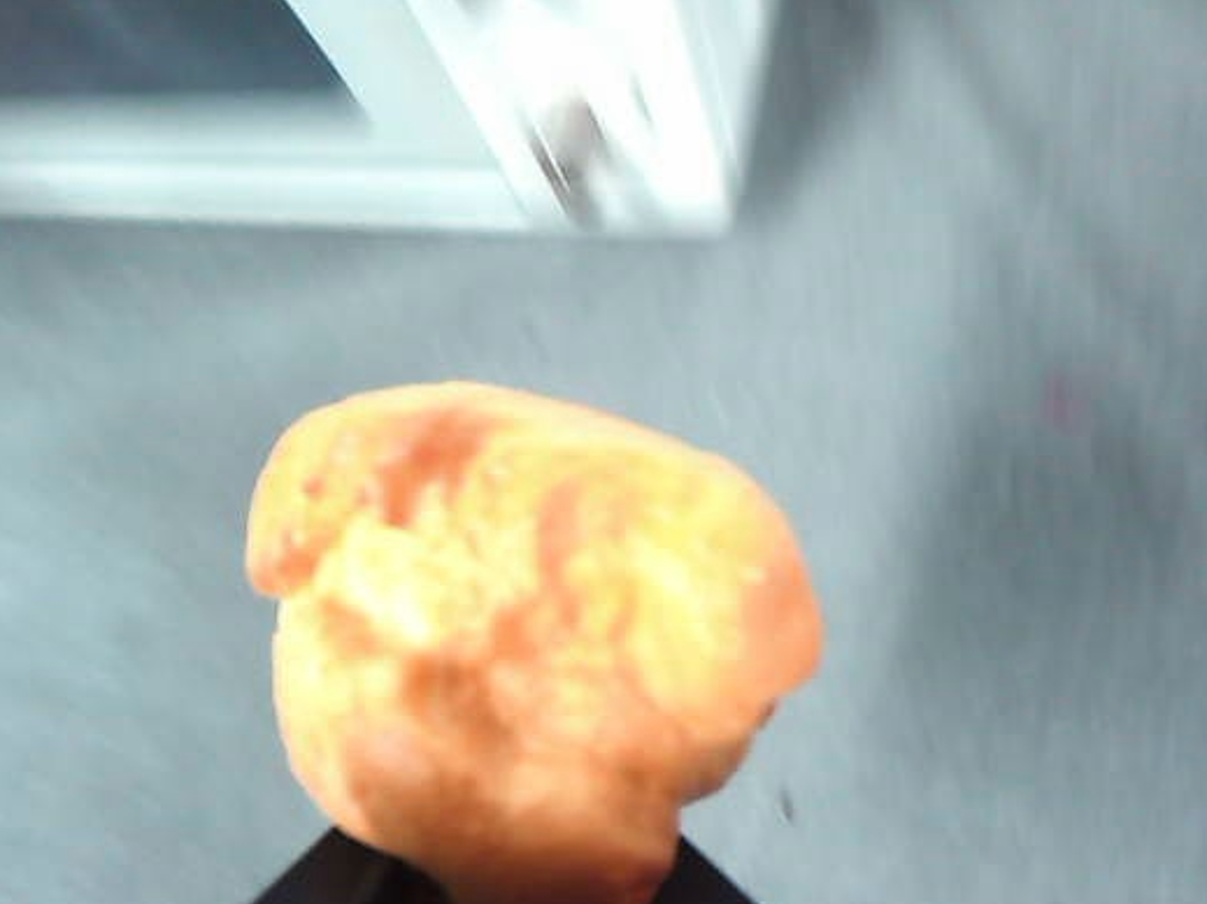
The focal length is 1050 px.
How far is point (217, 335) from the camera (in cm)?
39.2
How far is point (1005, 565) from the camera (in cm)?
28.1
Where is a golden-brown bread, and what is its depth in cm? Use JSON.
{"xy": [552, 607], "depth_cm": 8.1}
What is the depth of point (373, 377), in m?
0.365
